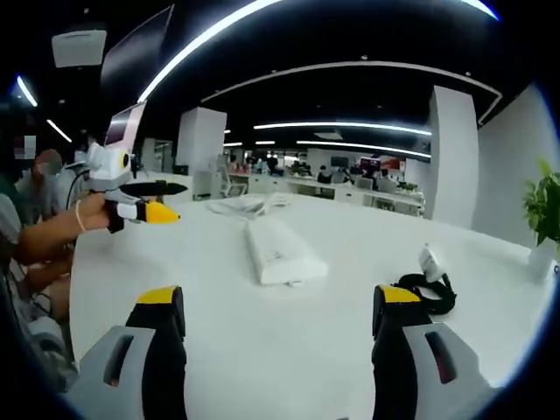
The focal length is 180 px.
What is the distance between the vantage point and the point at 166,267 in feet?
0.754

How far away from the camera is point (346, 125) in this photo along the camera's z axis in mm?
4216

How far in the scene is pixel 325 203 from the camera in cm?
94.3

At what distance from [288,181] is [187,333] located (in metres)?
2.808

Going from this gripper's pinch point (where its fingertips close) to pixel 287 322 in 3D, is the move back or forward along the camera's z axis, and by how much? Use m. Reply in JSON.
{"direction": "forward", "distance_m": 0.035}

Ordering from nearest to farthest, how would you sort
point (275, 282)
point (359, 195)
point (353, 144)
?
point (275, 282)
point (359, 195)
point (353, 144)

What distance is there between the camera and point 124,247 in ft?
0.828

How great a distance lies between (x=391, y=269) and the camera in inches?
10.82

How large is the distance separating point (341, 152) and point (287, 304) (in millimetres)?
5440

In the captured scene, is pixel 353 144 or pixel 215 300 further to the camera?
pixel 353 144

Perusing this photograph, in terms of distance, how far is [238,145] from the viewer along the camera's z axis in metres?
5.167

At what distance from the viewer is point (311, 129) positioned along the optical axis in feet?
15.619

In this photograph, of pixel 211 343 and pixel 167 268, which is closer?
pixel 211 343

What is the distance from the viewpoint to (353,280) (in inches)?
9.64

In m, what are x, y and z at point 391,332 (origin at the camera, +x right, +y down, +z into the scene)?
(0.054, 0.058, 0.061)

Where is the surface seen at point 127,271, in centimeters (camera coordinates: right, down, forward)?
(-21.6, 8.8, 18.9)

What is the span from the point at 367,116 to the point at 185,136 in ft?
15.239

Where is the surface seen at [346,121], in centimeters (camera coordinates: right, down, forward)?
(174.3, -224.9, 408.4)

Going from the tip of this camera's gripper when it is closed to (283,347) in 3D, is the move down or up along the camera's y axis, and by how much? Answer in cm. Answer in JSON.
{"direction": "down", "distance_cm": 6.6}

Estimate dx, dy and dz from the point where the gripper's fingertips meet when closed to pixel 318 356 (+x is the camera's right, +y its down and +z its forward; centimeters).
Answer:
(2.3, 7.0, -0.9)

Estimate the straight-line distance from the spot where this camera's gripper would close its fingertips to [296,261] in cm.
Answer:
11.1

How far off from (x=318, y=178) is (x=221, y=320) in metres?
3.200

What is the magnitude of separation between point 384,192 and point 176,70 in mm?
5005

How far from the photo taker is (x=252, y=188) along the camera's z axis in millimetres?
3123

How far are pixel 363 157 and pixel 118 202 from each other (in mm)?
5113

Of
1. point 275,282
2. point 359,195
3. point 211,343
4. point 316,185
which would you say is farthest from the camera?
point 316,185
